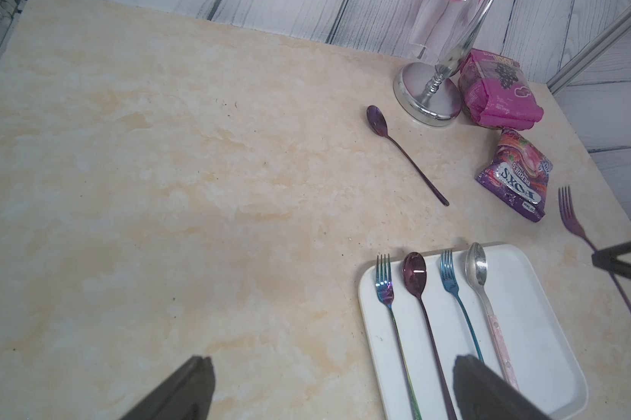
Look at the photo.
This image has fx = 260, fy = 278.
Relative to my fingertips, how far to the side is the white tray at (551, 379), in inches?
12 to the right

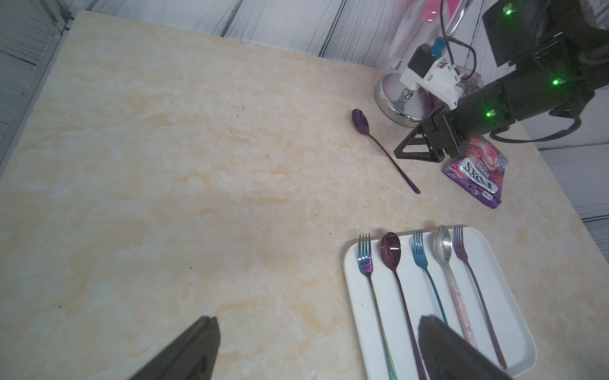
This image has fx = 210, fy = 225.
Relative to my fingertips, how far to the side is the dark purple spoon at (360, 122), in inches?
4 to the right

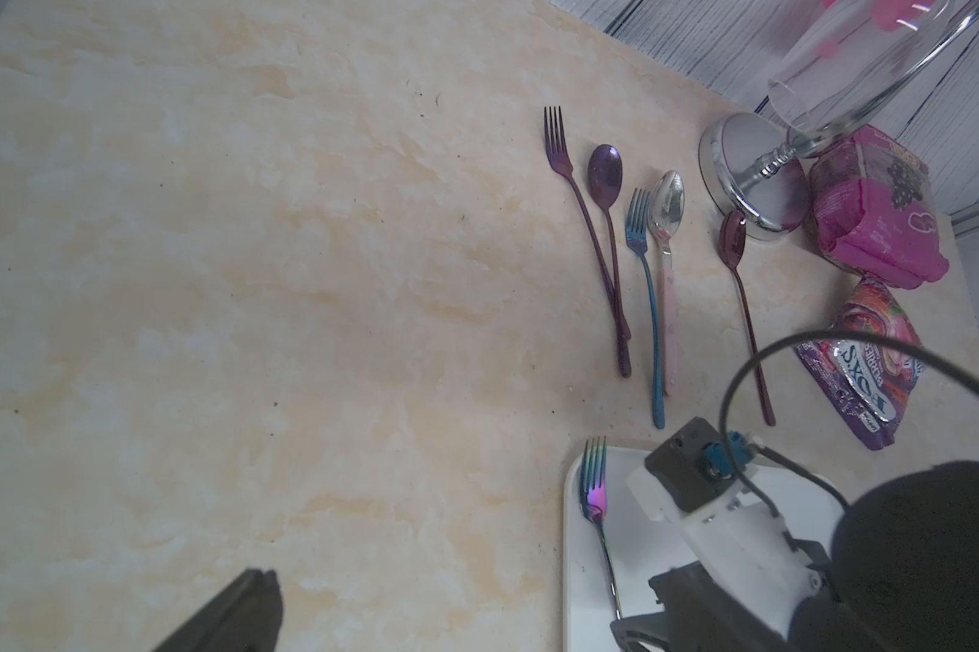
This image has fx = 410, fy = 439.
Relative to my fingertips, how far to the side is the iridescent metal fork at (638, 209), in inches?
7 to the right

